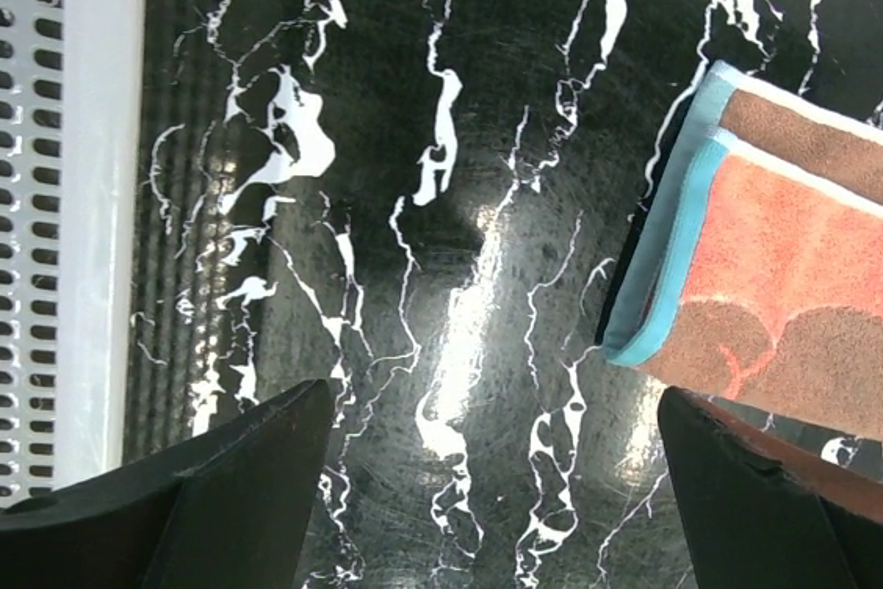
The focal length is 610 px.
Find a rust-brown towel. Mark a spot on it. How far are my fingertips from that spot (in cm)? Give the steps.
Where the fingertips would meet: at (495, 399), depth ~ 14.9 cm
Rust-brown towel: at (802, 299), depth ~ 27.7 cm
Forward = object depth - fingertip depth = 27.7 - 14.9 = 12.8 cm
Right of the fingertips ~ 13.8 cm
Down from the fingertips ~ -2.9 cm
Straight-line distance = sqrt(forward**2 + right**2 + down**2) = sqrt(12.8**2 + 13.8**2 + (-2.9)**2) = 19.0 cm
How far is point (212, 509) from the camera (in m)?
0.088
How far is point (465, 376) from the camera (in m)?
0.270
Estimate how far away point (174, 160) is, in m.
0.220
